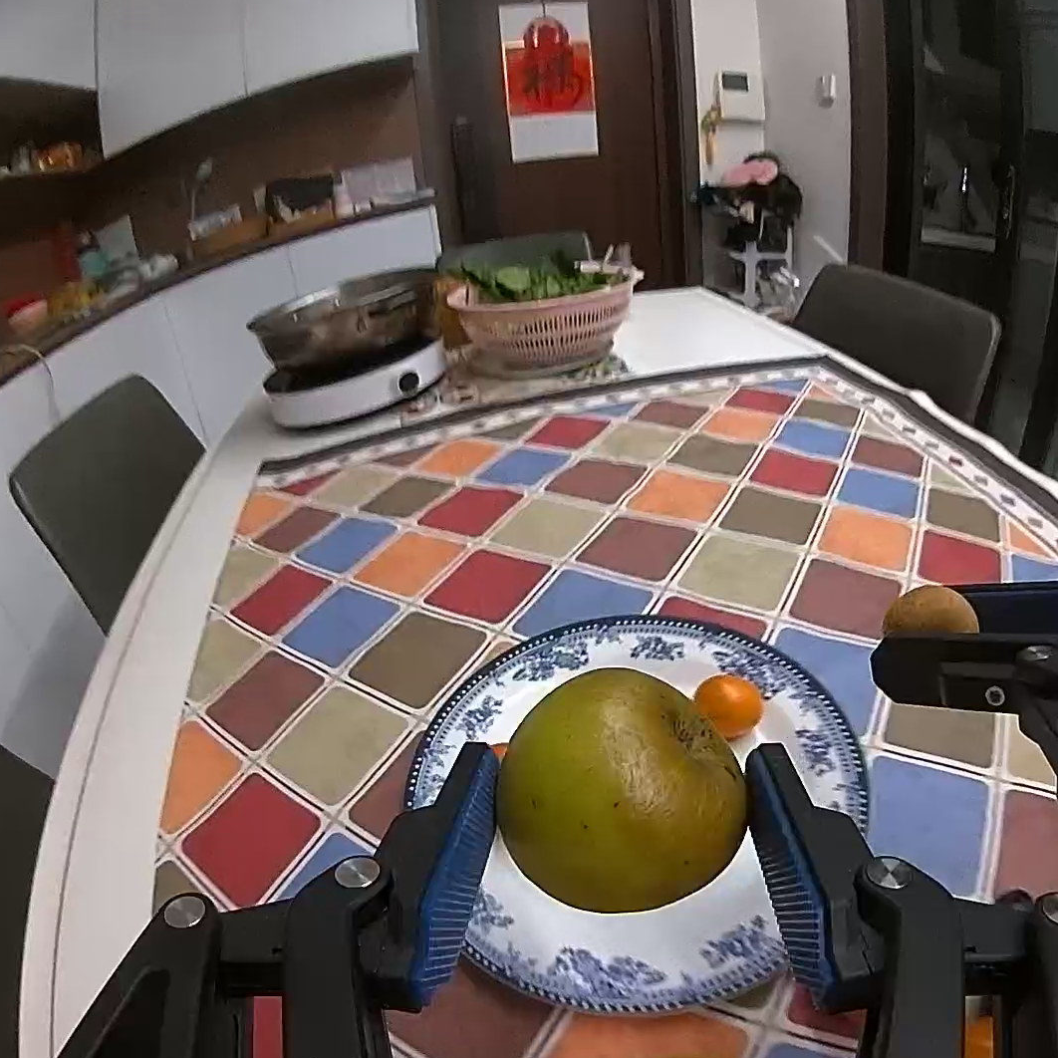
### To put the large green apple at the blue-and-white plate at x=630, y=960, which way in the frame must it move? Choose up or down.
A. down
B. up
A. down

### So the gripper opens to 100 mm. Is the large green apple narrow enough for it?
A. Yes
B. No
A. Yes

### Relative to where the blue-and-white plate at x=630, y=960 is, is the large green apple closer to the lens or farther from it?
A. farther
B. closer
B. closer

